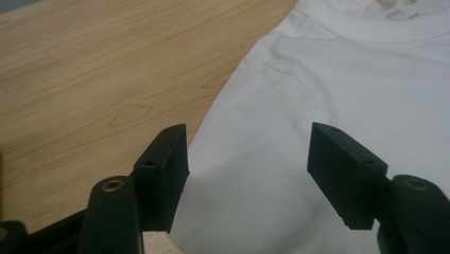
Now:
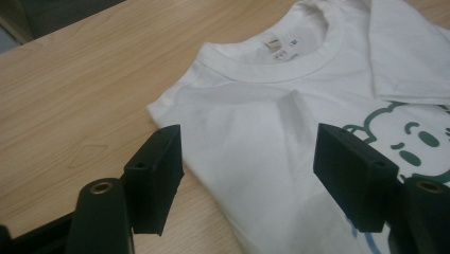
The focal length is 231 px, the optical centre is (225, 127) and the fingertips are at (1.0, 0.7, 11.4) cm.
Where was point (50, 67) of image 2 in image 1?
[97, 16]
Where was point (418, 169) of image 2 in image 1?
out of view
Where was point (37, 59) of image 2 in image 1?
[84, 7]
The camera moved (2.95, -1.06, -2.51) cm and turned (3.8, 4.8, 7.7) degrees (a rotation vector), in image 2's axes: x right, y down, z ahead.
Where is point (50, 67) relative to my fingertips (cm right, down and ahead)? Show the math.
Match in image 1: (97, 16)
Lens distortion: small
Corrected for the turn = (97, 16) rotated by (-3.8, -4.8, -7.7) degrees = (61, 49)
Disparity in y = 49 - 67 = -18 px
Pixels from centre = 49 - 127 = -78 px
Depth = (focal length * move down - pixels from centre * move ahead) / disparity = (231 * (-1.06) - (-78) * (-2.51)) / (-18) = (-244.86 - 195.78) / (-18) = -440.64 / (-18) = 24.5 cm
Right of the camera ~ -18.8 cm
Down from the camera ~ -6.5 cm
Offset = (right, down, depth) - fingertips = (-18.8, -6.5, 24.5) - (1.0, 0.7, 11.4) = (-19.8, -7.2, 13.1) cm
Between the fingers? no
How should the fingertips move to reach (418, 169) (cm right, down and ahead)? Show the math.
Match in image 1: out of view, so can't triangulate
Depth ~ 15.5 cm
Right of the camera ~ 13.1 cm
Down from the camera ~ 2.9 cm
Offset = (right, down, depth) - fingertips = (13.1, 2.9, 15.5) - (1.0, 0.7, 11.4) = (12.1, 2.2, 4.1) cm
Between the fingers? no
